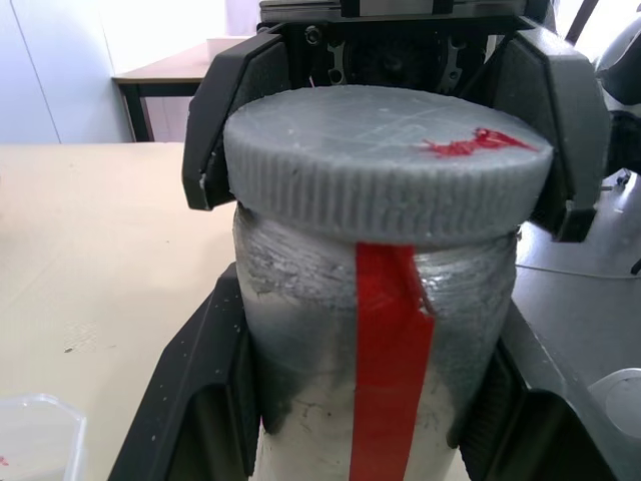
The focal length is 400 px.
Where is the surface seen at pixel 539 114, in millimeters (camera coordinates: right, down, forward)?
(39, -23, 70)

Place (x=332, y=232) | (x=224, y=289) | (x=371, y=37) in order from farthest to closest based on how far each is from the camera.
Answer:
1. (x=371, y=37)
2. (x=224, y=289)
3. (x=332, y=232)

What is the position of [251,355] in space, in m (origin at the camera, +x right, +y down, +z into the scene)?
(-0.012, 0.020, 0.069)

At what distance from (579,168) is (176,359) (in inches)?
2.75

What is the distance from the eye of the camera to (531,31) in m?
0.084

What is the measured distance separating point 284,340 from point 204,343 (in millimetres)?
14

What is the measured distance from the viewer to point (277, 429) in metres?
0.072

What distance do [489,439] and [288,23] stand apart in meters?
0.102

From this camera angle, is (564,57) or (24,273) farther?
(24,273)

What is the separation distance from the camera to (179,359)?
62 mm

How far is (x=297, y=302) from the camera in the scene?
0.058 m

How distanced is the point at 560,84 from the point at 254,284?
6.2 centimetres

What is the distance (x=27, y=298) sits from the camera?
32.3cm

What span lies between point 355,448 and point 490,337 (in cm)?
2.9

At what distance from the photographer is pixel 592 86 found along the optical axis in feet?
0.223

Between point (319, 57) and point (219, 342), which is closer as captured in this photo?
point (219, 342)

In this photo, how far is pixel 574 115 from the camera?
6.5cm

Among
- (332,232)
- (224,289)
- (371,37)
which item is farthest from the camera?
(371,37)

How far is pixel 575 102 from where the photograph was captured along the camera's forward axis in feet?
0.217

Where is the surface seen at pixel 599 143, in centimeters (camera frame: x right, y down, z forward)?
(4.5, -1.6, 6.3)

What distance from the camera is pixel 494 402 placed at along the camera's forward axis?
0.063 meters

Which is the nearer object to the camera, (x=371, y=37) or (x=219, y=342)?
(x=219, y=342)
